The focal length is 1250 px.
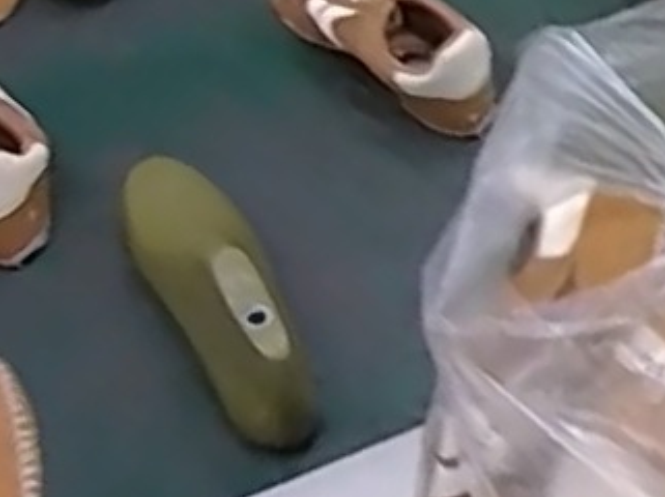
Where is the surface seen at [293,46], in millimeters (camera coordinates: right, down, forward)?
(-31, -161, 988)

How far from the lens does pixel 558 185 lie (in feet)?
1.771

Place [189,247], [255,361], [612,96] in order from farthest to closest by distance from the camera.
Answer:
[189,247] > [255,361] > [612,96]

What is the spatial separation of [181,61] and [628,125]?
50.6cm

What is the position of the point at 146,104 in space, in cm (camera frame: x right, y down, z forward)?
(-14.3, -11.0, 94.8)

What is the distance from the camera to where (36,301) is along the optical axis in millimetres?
825

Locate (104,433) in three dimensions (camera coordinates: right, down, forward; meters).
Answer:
(-0.137, 0.111, 0.754)

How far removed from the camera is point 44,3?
103.2cm

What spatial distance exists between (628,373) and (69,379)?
1.342ft

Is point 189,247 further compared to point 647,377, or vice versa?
point 189,247

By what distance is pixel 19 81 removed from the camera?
3.209 ft

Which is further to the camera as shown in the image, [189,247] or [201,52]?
[201,52]

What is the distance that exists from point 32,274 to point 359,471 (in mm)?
287

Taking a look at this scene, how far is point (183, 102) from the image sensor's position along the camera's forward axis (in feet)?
3.106

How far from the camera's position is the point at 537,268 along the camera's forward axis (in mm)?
532

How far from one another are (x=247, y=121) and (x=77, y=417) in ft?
0.929

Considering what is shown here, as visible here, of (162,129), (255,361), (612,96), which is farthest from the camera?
(162,129)

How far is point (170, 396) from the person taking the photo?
2.556ft

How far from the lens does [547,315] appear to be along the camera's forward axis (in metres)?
0.493

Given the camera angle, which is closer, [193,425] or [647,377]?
[647,377]

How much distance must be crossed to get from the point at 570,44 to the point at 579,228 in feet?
0.277

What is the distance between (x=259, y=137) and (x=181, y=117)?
0.062 meters

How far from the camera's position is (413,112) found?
93.5 cm
